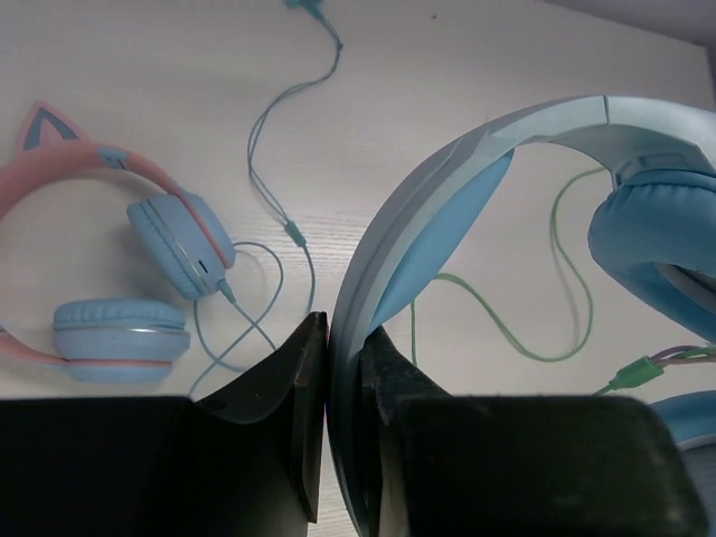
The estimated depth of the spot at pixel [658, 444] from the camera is 32 mm.
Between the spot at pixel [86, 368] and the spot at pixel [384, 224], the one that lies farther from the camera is the spot at pixel [86, 368].
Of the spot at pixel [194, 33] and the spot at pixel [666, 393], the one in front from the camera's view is the spot at pixel [194, 33].
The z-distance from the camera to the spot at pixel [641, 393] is 540 mm.
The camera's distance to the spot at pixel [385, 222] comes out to 120 mm.
